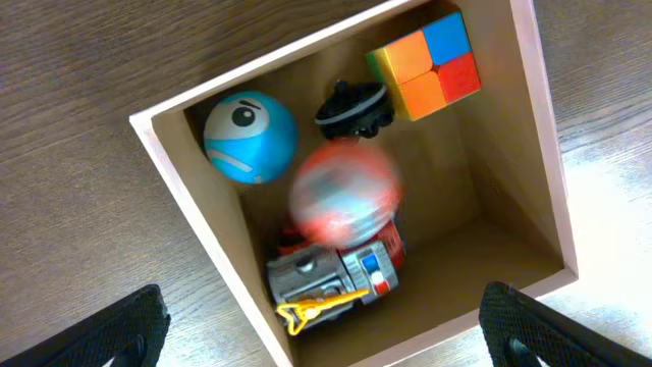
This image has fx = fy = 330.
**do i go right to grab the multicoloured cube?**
yes

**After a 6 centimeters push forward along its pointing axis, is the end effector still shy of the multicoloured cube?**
yes

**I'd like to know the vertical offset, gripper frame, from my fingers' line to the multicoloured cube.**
up by 4.8 centimeters

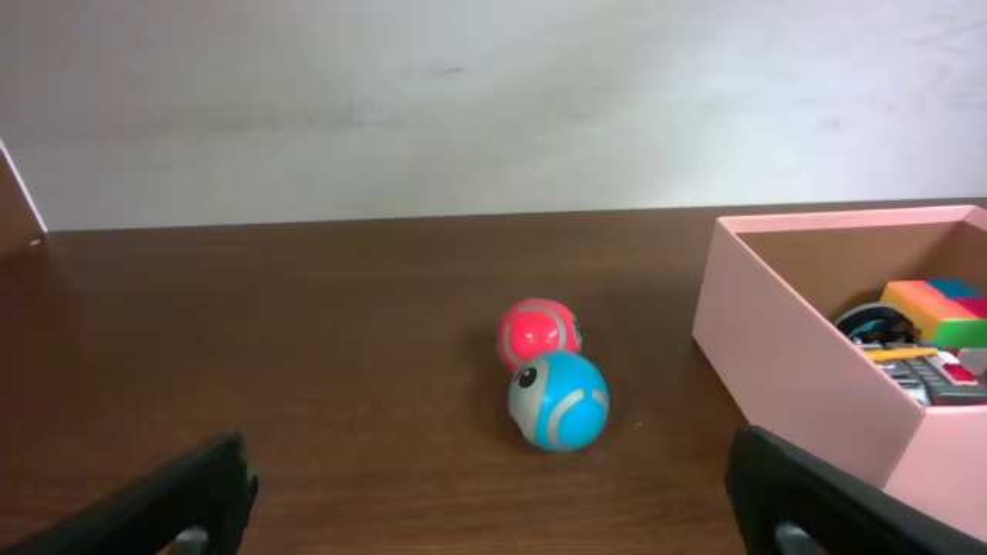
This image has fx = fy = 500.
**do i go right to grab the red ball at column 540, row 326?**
yes

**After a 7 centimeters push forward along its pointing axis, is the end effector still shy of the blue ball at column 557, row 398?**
yes

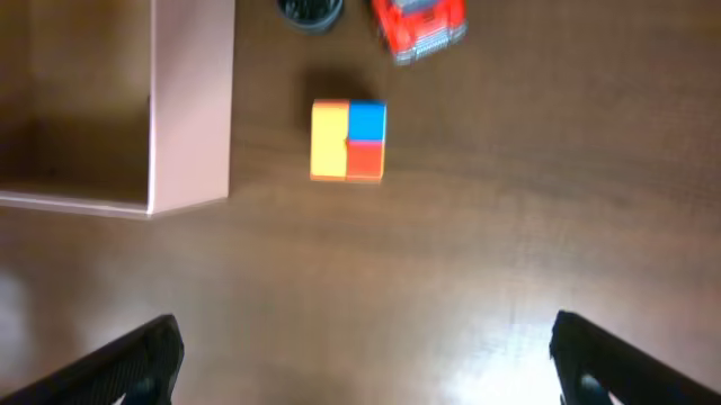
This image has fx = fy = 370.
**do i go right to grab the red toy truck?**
yes

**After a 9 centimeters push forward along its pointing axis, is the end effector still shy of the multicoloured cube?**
yes

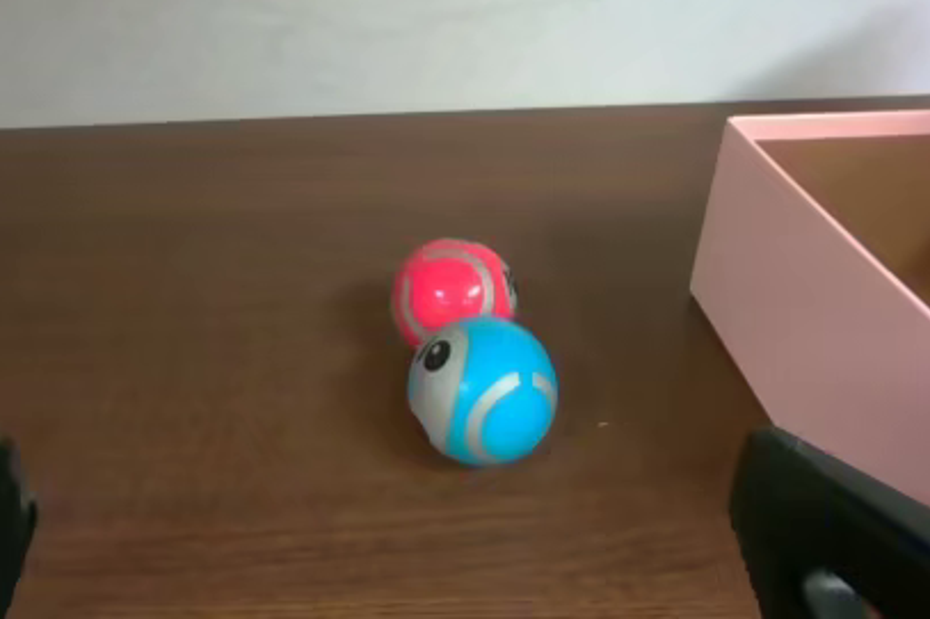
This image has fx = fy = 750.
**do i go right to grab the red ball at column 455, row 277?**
yes

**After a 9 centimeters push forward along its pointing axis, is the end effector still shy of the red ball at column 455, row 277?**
yes

